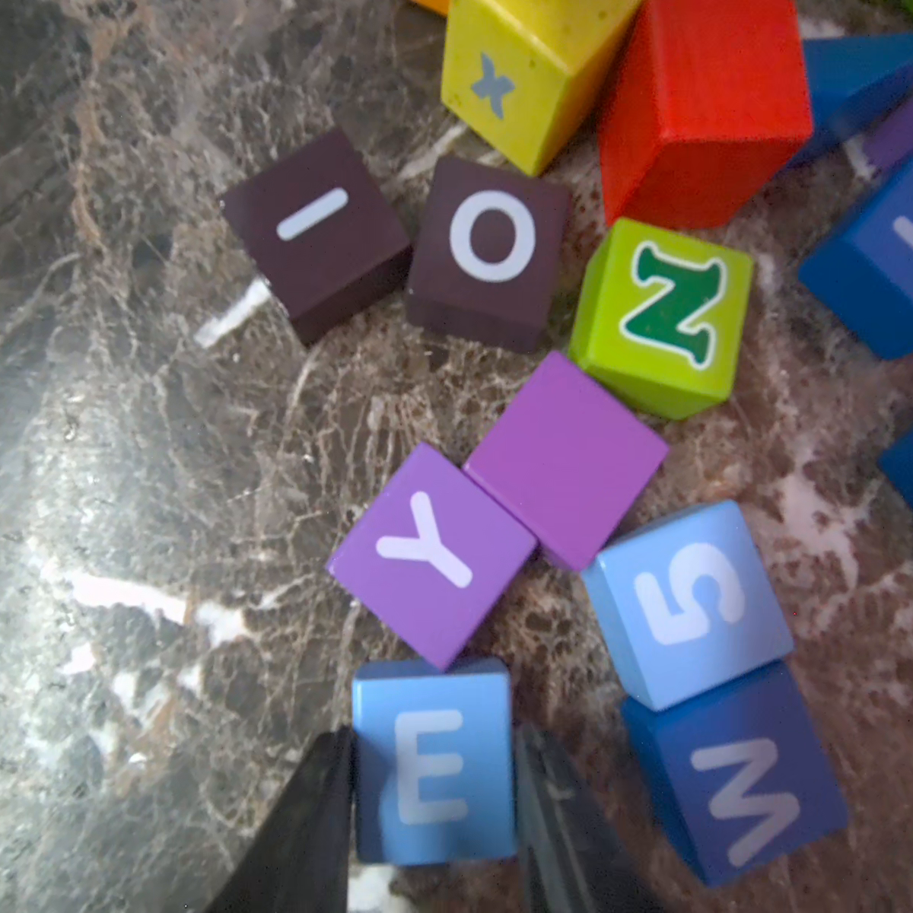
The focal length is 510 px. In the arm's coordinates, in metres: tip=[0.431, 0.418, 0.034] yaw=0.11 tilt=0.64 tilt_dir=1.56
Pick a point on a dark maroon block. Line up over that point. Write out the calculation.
Dark maroon block: at (486, 264)
Spot straight below the gripper: (428, 761)
Error right in the picture: about 0.011 m
Error up in the picture: about 0.090 m
Picture right, in the arm's axes = (cos(yaw), sin(yaw)) = (cos(0.11), sin(0.11)) = (0.994, 0.110)
Picture up, in the arm's axes = (-sin(yaw), cos(yaw)) = (-0.110, 0.994)
Move = error right * picture right + error up * picture up = 0.011 * (0.994, 0.110) + 0.090 * (-0.110, 0.994) = (0.001, 0.091) m
New position = tip + move = (0.431, 0.418) + (0.001, 0.091) = (0.432, 0.509) m
Length of the move = sqrt(0.001^2 + 0.091^2) = 0.091 m
Lined up already (within 0.02 m)? 0.091 >= 0.02, so no
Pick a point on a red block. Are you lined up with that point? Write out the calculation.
Red block: at (709, 116)
Spot straight below the gripper: (428, 761)
Error right in the picture: about 0.049 m
Error up in the picture: about 0.110 m
Picture right, in the arm's axes = (cos(yaw), sin(yaw)) = (cos(0.11), sin(0.11)) = (0.994, 0.110)
Picture up, in the arm's axes = (-sin(yaw), cos(yaw)) = (-0.110, 0.994)
Move = error right * picture right + error up * picture up = 0.049 * (0.994, 0.110) + 0.110 * (-0.110, 0.994) = (0.037, 0.115) m
New position = tip + move = (0.431, 0.418) + (0.037, 0.115) = (0.468, 0.533) m
Length of the move = sqrt(0.037^2 + 0.115^2) = 0.121 m
Lined up (within 0.02 m)? 0.121 >= 0.02, so no
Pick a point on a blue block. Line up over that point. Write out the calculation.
Blue block: at (679, 587)
Spot straight below the gripper: (428, 761)
Error right in the picture: about 0.048 m
Error up in the picture: about 0.030 m
Picture right, in the arm's axes = (cos(yaw), sin(yaw)) = (cos(0.11), sin(0.11)) = (0.994, 0.110)
Picture up, in the arm's axes = (-sin(yaw), cos(yaw)) = (-0.110, 0.994)
Move = error right * picture right + error up * picture up = 0.048 * (0.994, 0.110) + 0.030 * (-0.110, 0.994) = (0.044, 0.035) m
New position = tip + move = (0.431, 0.418) + (0.044, 0.035) = (0.475, 0.453) m
Length of the move = sqrt(0.044^2 + 0.035^2) = 0.056 m
Lined up already (within 0.02 m)? 0.056 >= 0.02, so no
